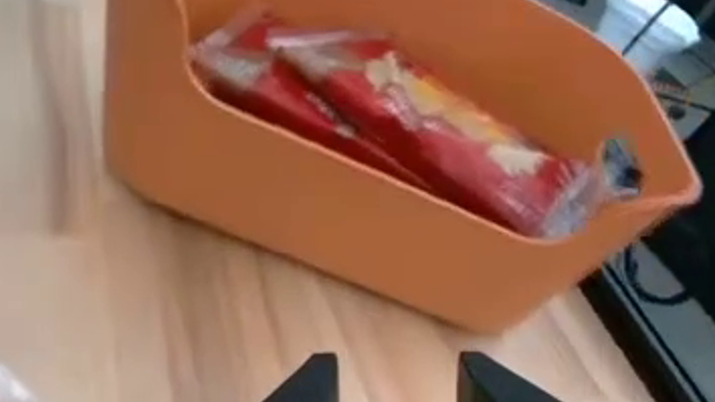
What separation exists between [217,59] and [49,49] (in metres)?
0.121

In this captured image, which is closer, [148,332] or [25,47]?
[148,332]

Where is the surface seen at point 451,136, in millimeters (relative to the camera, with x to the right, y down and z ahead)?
(45, -30, 317)

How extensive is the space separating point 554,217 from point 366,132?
0.100 meters

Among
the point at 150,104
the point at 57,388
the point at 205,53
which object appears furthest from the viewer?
the point at 205,53

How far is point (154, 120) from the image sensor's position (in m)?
0.276

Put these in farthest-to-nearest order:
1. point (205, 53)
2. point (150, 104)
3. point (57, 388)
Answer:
point (205, 53) → point (150, 104) → point (57, 388)

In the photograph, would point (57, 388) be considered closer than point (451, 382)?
Yes

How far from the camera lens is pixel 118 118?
289mm

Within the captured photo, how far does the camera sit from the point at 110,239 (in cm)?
28.9

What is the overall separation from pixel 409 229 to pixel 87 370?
14.6 cm

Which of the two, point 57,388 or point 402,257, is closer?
point 57,388

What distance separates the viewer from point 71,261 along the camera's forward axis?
0.890ft

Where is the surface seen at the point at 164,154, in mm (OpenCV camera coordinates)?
(-85, -20, 287)

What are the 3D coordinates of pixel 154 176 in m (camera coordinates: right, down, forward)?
(-0.093, -0.011, 0.298)

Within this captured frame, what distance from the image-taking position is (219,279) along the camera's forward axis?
299 mm

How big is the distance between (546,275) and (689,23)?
2.687m

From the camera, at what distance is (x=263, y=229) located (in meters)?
0.309

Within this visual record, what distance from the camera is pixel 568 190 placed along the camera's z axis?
34.3 centimetres

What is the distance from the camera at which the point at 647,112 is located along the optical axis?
36.1 cm

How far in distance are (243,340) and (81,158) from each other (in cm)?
12.5

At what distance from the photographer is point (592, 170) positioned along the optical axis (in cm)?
36.7

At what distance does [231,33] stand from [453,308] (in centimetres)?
18.6
